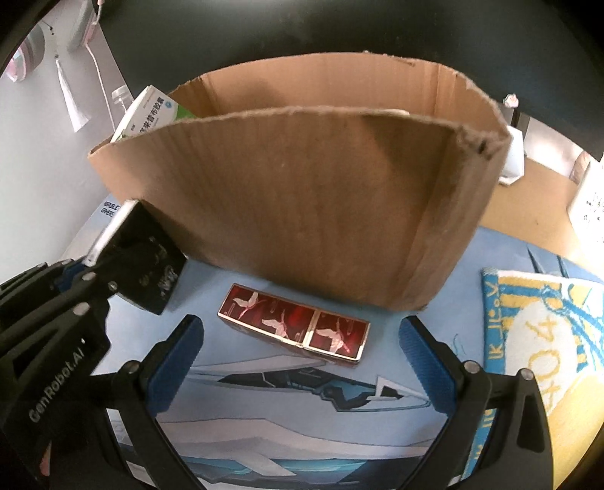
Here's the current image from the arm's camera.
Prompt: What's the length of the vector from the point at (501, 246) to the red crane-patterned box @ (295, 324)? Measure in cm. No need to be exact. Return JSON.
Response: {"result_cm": 17}

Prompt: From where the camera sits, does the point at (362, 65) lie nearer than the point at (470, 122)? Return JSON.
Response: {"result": false}

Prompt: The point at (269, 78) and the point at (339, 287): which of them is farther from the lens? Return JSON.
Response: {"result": "point at (269, 78)"}

